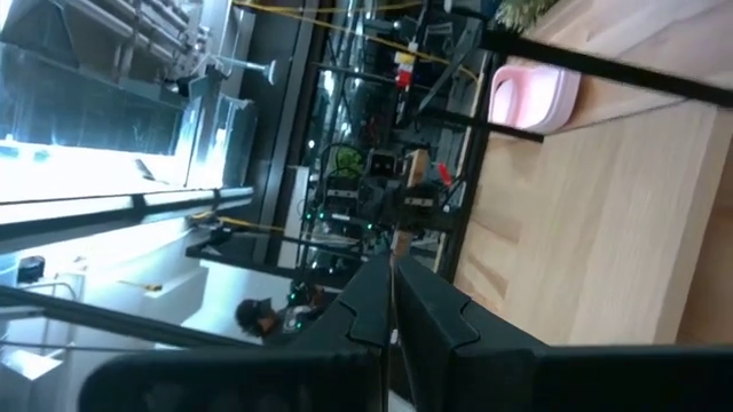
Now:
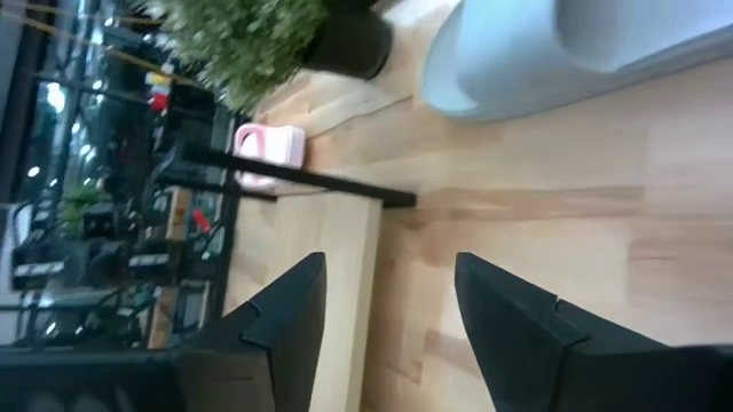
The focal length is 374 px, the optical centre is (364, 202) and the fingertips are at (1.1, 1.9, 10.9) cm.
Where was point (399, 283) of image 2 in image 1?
out of view
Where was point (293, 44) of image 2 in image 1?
out of view
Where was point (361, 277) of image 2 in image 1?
[688, 214]
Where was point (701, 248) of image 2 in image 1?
out of view
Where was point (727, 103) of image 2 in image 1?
out of view
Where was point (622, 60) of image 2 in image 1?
out of view
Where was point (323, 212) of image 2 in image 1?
[618, 142]
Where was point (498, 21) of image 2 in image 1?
out of view
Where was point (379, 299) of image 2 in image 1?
[706, 259]
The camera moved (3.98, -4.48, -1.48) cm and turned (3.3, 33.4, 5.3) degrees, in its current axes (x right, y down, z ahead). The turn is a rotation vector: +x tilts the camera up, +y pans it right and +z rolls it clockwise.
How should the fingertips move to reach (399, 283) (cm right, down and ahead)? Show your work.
Match in image 1: out of view, so can't triangulate
Estimated depth ≈ 31.2 cm
Right of the camera = (x − centre x) × depth ÷ focal length = (399 − 364) × 31.2 ÷ 374 = 2.9 cm
Down from the camera = (y − centre y) × depth ÷ focal length = (283 − 202) × 31.2 ÷ 374 = 6.8 cm
From the fingertips = (right, down, depth) − fingertips = (2.9, 6.8, 31.2) − (1.1, 1.9, 10.9) = (1.8, 4.9, 20.3) cm
Would closing now pinch that exact spot? no
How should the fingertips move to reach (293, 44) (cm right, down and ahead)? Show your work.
Match in image 1: out of view, so can't triangulate
Estimated depth ≈ 28.9 cm
Right of the camera = (x − centre x) × depth ÷ focal length = (293 − 364) × 28.9 ÷ 374 = -5.5 cm
Down from the camera = (y − centre y) × depth ÷ focal length = (44 − 202) × 28.9 ÷ 374 = -12.2 cm
From the fingertips = (right, down, depth) − fingertips = (-5.5, -12.2, 28.9) − (1.1, 1.9, 10.9) = (-6.6, -14.1, 18.0) cm
Would closing now pinch that exact spot? no
